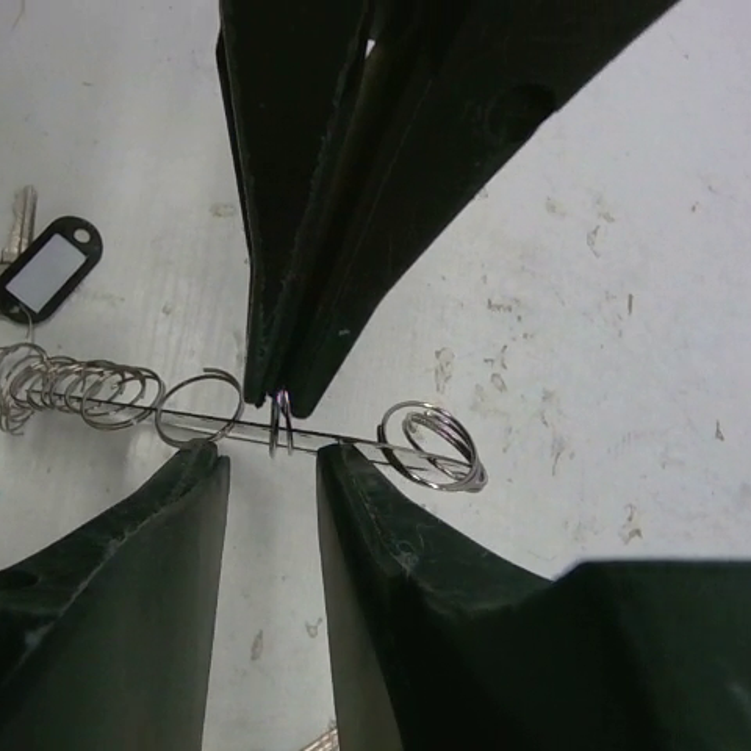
Should a rope on the silver key near 27,196 be pulled rightwards to centre it in the frame? yes
Once the photo is flipped top to bottom, which side of the frame holds the black-rimmed white tag near 55,265, right or left? left
Would the horizontal pixel coordinate of the centre be smaller than that of the black-rimmed white tag near 55,265? no
Would the centre of the photo get closer to the silver key near 27,196 if the silver key near 27,196 were nudged slightly leftward? no
